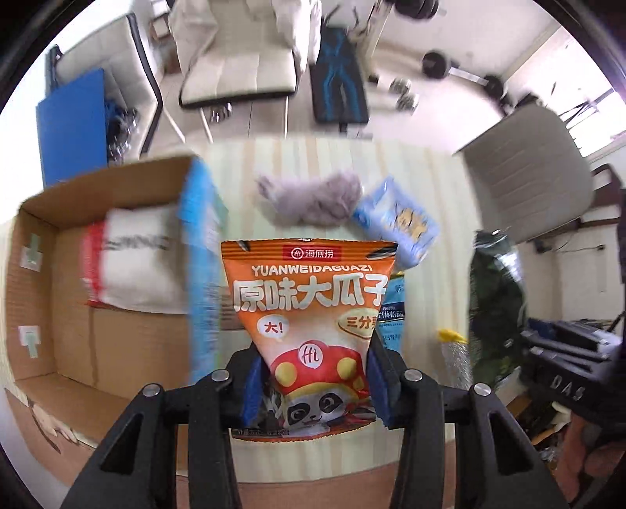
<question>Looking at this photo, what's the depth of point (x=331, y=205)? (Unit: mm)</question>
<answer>That's 260 mm.</answer>
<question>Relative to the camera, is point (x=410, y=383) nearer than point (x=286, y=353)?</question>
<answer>yep</answer>
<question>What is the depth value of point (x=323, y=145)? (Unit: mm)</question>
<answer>Roughly 277 mm.</answer>
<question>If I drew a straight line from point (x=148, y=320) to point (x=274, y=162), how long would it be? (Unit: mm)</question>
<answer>Best guess: 236 mm.</answer>
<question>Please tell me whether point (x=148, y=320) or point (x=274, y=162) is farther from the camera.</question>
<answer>Point (x=274, y=162) is more distant.</answer>
